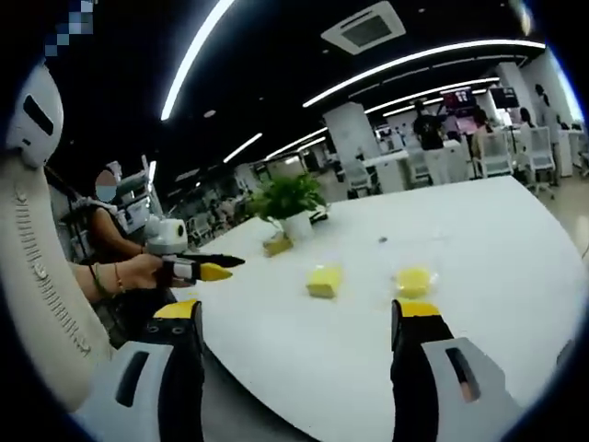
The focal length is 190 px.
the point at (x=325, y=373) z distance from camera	10.1 in
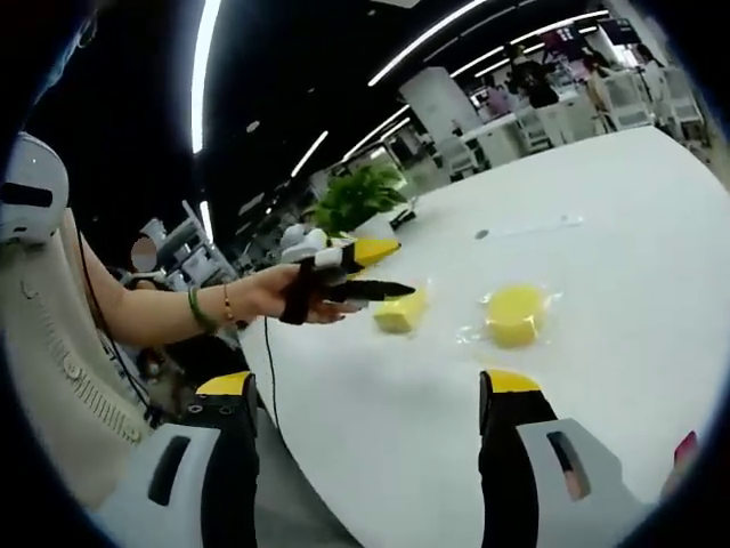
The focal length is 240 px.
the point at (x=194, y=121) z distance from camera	61.2 in
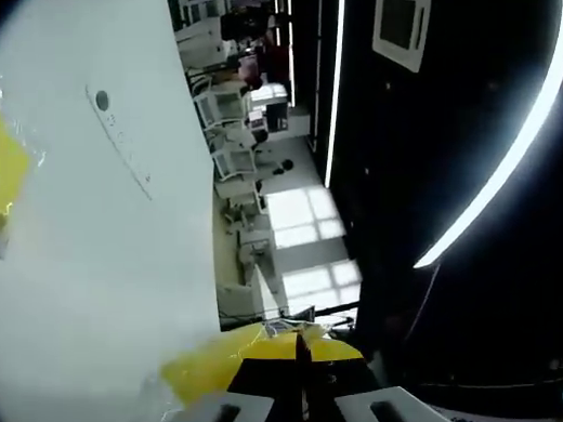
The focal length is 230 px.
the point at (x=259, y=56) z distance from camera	108.4 in
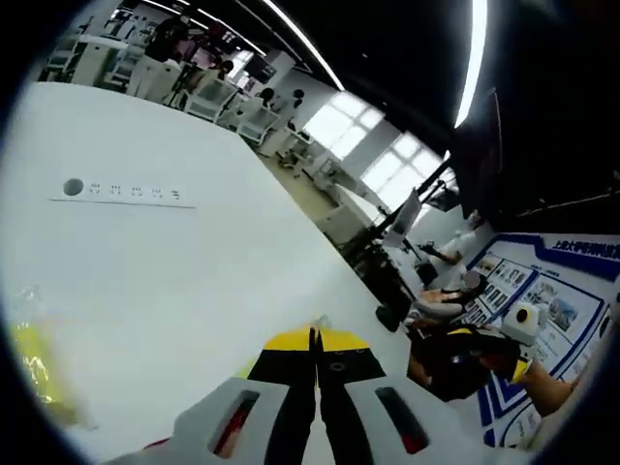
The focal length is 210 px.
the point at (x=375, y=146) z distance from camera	178.3 in
